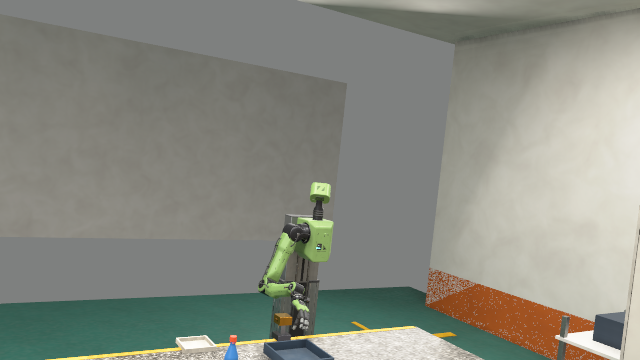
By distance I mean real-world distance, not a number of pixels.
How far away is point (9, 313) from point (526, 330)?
507.8 cm

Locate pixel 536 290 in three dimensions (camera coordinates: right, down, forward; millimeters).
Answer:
(2226, 1136, 5489)

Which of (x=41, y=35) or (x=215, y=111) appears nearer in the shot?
(x=41, y=35)

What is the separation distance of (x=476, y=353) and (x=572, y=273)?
1.210 meters

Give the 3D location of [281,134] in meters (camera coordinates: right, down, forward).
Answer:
(-0.769, -0.909, 10.662)

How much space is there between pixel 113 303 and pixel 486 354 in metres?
3.831

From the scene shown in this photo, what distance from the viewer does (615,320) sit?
2962mm

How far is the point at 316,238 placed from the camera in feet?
10.282

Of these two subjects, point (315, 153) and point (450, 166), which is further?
point (315, 153)

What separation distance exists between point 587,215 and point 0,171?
8139mm

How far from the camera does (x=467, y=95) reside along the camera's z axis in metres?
6.497

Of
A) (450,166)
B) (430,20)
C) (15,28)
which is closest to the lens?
(430,20)

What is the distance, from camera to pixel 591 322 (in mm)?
4967

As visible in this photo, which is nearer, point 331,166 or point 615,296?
point 615,296

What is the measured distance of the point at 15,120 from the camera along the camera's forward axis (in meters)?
8.292

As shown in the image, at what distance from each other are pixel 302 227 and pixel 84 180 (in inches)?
272.53

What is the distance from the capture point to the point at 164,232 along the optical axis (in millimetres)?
9632

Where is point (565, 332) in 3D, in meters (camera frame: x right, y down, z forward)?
(1.401, 0.871, 3.047)

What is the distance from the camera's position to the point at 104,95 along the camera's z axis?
8.918m

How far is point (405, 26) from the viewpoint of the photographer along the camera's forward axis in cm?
625.4

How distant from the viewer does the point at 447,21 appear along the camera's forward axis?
5864 millimetres

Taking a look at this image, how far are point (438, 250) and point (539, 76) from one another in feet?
7.900

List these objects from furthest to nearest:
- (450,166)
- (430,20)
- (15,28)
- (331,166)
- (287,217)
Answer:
(331,166), (15,28), (450,166), (430,20), (287,217)
